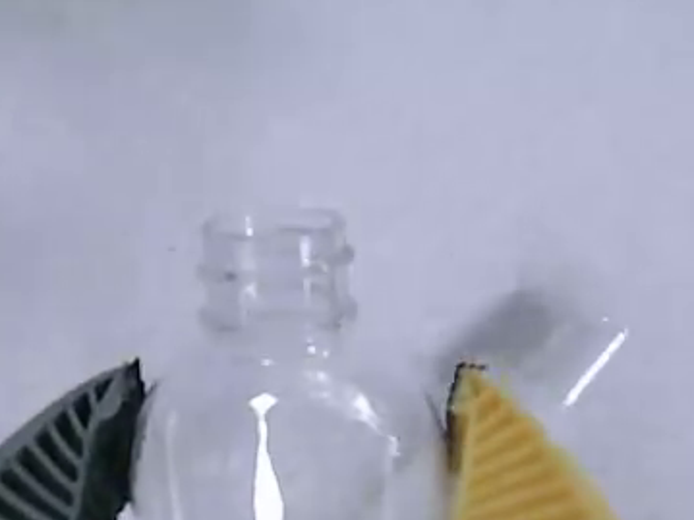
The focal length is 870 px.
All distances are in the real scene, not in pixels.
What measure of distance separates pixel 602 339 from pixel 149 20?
0.13 meters

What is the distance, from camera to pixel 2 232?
186 millimetres

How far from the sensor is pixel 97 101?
189 mm

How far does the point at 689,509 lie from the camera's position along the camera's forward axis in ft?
0.75

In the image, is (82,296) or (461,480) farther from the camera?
(82,296)

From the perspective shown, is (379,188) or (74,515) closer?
(74,515)

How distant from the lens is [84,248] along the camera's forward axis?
0.19 meters

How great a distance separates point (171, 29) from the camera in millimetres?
192

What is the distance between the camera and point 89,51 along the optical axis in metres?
0.19

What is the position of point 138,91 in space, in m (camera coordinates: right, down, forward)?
(-0.047, -0.038, 0.191)

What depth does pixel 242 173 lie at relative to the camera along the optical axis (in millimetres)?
198

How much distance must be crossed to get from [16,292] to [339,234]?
74mm

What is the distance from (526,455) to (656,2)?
0.482ft

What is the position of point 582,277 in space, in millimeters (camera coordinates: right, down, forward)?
(56, 4, 217)

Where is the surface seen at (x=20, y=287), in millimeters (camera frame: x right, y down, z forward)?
(-73, 6, 188)

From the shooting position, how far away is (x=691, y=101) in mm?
225

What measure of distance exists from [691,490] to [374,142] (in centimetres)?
11.8

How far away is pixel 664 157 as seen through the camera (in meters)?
0.22

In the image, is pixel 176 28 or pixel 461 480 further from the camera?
pixel 176 28

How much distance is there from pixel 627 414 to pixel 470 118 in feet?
0.27

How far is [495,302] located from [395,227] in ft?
0.10
